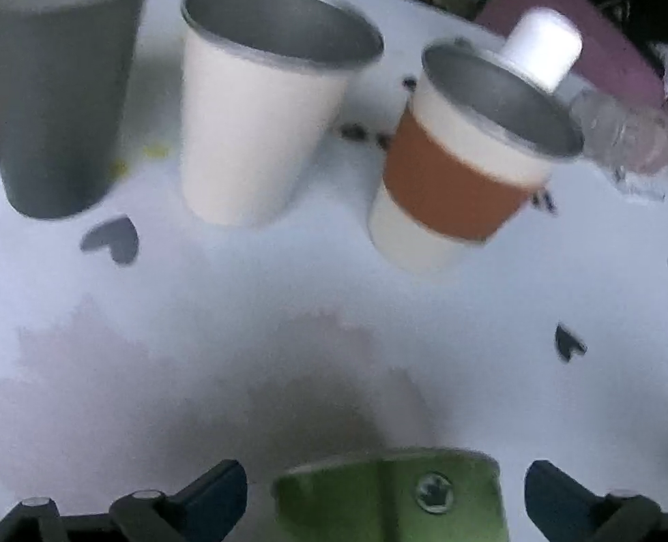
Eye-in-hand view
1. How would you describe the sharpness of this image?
The image is somewhat soft and grainy, with little fine detail.
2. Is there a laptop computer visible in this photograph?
No, there is no laptop computer visible in this photograph.
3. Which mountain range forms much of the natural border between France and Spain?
The Pyrenees form much of the natural border between France and Spain.
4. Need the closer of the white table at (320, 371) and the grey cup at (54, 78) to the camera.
The grey cup is nearer the lens.
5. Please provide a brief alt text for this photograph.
Cups on a heart-patterned white surface
